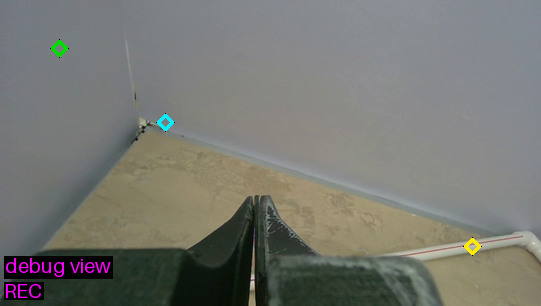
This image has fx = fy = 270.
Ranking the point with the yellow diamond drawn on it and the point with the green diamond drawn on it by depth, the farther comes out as the point with the yellow diamond drawn on it.
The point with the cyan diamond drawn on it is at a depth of 671 millimetres.
